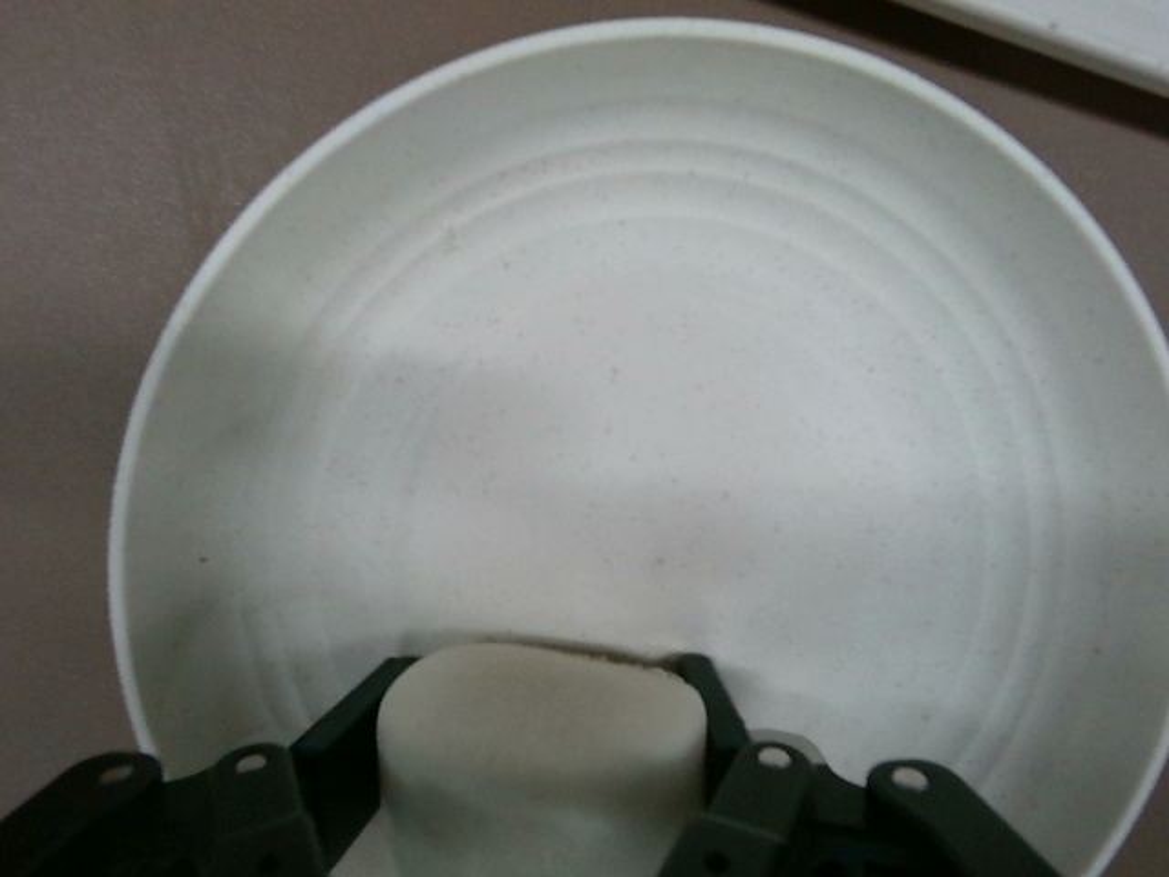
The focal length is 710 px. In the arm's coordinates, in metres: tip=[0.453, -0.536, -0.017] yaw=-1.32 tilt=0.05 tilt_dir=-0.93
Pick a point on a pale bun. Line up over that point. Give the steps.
Pale bun: at (539, 740)
Spot straight below the gripper: (545, 714)
Gap right in the picture ≈ 0.000 m
Gap up in the picture ≈ 0.016 m (measured in the arm's xy plane; from this camera angle, the point appears below the landing spot)
Picture right, in the arm's axes = (cos(yaw), sin(yaw)) = (cos(-1.32), sin(-1.32)) = (0.248, -0.969)
Picture up, in the arm's axes = (-sin(yaw), cos(yaw)) = (0.969, 0.248)
Move = gap right × picture right + gap up × picture up = 0.000 × (0.248, -0.969) + 0.016 × (0.969, 0.248) = (0.016, 0.004) m
Goal = tip + move = (0.453, -0.536) + (0.016, 0.004) = (0.469, -0.532) m
Distance to move = √(0.016² + 0.004²) = 0.016 m
Lined up before moving (within 0.02 m)? 0.016 < 0.02, so yes
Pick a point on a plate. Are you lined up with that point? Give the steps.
Plate: at (640, 366)
Spot straight below the gripper: (545, 714)
Gap right in the picture ≈ 0.021 m
Gap up in the picture ≈ 0.079 m
Picture right, in the arm's axes = (cos(yaw), sin(yaw)) = (cos(-1.32), sin(-1.32)) = (0.248, -0.969)
Picture up, in the arm's axes = (-sin(yaw), cos(yaw)) = (0.969, 0.248)
Move = gap right × picture right + gap up × picture up = 0.021 × (0.248, -0.969) + 0.079 × (0.969, 0.248) = (0.082, -0.001) m
Goal = tip + move = (0.453, -0.536) + (0.082, -0.001) = (0.535, -0.537) m
Distance to move = √(0.082² + (-0.001)²) = 0.082 m
Lined up (within 0.02 m)? 0.082 ≥ 0.02, so no
